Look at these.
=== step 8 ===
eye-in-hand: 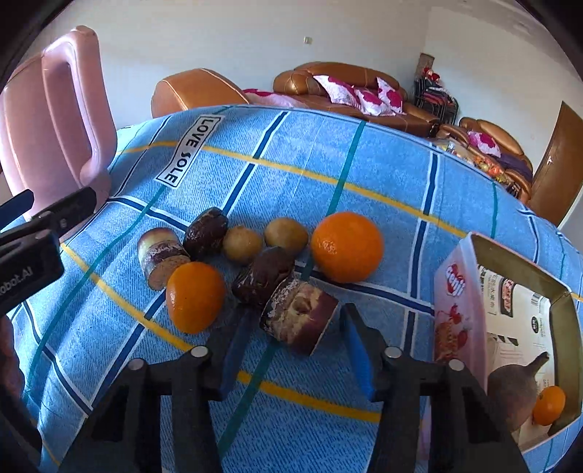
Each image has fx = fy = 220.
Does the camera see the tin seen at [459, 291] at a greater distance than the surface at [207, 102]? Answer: no
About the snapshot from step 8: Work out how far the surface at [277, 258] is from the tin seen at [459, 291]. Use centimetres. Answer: 11.4 centimetres
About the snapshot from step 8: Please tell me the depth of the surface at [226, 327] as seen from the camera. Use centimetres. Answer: 9.1 centimetres
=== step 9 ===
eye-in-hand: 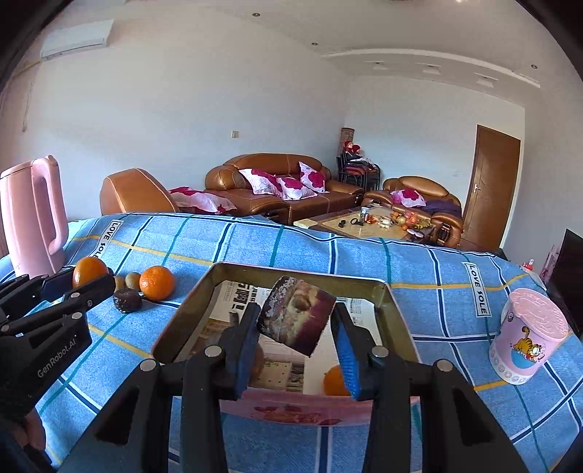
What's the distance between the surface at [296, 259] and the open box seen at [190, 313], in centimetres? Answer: 15.3 centimetres
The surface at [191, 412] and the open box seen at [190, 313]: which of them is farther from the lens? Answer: the open box seen at [190, 313]
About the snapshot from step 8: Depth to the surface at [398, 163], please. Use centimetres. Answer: 17.5 centimetres
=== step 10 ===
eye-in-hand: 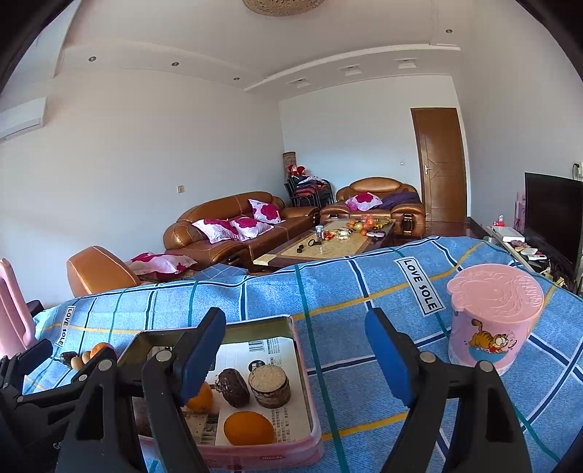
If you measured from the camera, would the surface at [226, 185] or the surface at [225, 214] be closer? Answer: the surface at [225, 214]
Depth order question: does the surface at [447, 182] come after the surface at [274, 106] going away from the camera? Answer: no
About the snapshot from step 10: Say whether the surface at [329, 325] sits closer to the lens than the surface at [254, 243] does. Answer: yes
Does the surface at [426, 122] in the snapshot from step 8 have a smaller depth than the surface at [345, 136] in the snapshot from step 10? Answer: yes
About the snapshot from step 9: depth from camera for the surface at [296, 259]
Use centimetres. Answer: 29.6 centimetres
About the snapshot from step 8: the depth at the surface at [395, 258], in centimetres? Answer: 16.0 centimetres
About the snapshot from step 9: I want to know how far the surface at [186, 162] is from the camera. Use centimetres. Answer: 210.9 centimetres
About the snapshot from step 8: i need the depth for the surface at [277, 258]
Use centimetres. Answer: 11.8 centimetres
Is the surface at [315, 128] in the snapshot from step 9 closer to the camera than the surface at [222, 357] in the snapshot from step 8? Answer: no
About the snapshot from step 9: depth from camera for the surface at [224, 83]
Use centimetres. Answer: 201.0 centimetres
